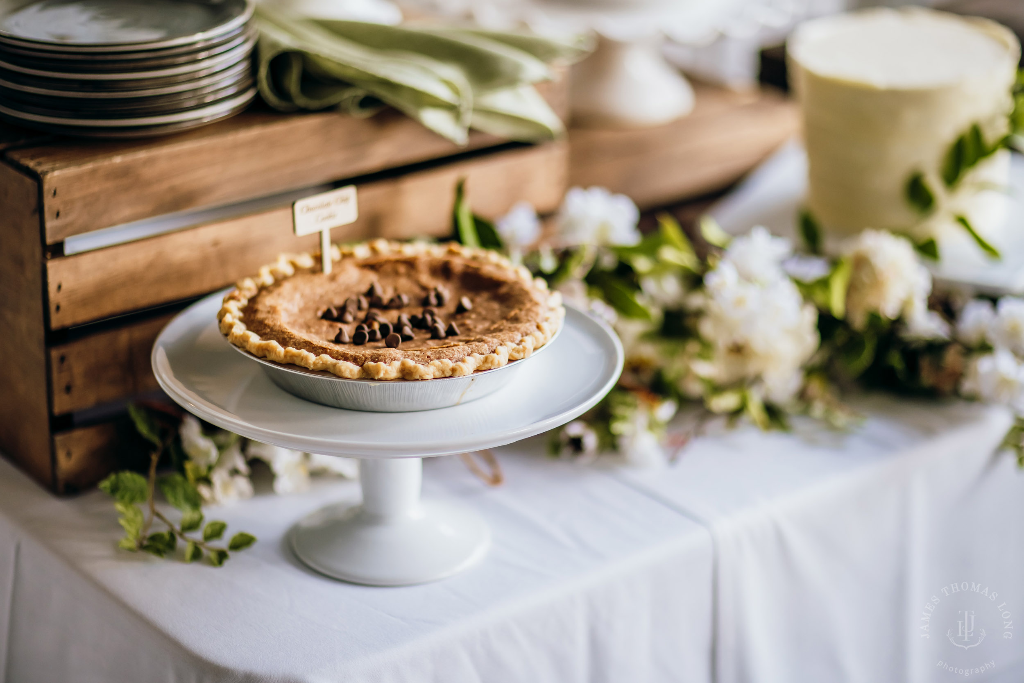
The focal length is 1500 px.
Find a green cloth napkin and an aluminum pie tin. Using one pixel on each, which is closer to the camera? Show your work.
Green cloth napkin: at (413, 73), depth ≈ 116.4 cm
Aluminum pie tin: at (391, 389), depth ≈ 94.8 cm
Comparison: 94.8 < 116.4
Answer: aluminum pie tin
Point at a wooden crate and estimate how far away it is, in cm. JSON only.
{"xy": [686, 146], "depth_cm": 153.0}
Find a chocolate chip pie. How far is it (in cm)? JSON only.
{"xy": [392, 310], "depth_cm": 105.0}
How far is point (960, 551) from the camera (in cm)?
125.9
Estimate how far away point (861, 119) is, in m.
1.284
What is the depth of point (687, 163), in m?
1.537
